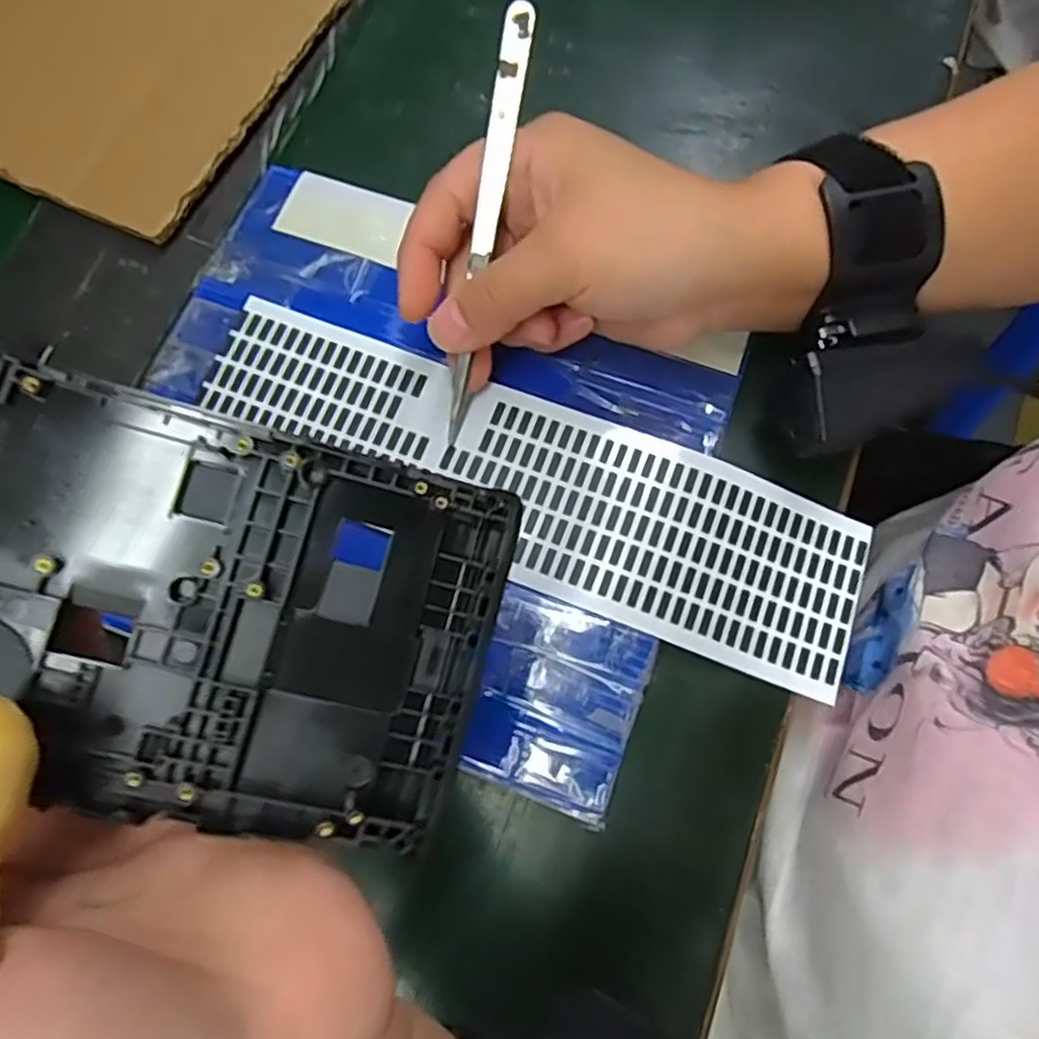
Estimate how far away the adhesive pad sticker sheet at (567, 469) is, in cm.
26.1
